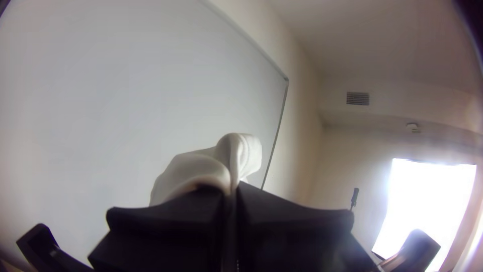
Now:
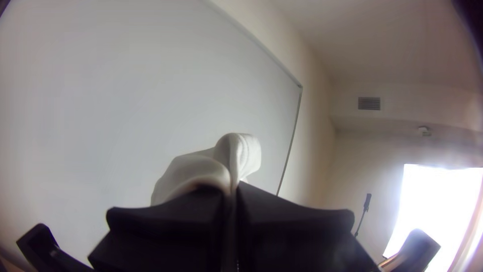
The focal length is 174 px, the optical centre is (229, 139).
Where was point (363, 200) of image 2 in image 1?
[350, 195]
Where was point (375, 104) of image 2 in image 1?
[363, 99]
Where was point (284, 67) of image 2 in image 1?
[270, 60]
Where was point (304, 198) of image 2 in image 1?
[291, 192]
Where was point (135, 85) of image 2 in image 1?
[116, 75]
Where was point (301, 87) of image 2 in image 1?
[288, 80]
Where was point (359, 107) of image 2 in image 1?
[347, 102]
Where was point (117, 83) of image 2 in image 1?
[99, 73]
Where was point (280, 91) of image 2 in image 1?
[266, 84]
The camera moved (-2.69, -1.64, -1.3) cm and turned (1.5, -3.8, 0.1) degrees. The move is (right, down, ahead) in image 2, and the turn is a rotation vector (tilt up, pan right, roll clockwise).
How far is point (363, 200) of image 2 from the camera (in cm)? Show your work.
In image 1: (350, 195)
Lens distortion: too large to triangulate
Depth ≈ 134.1 cm
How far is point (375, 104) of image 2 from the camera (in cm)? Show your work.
In image 1: (363, 99)
Lens distortion: too large to triangulate
Depth ≈ 123.9 cm
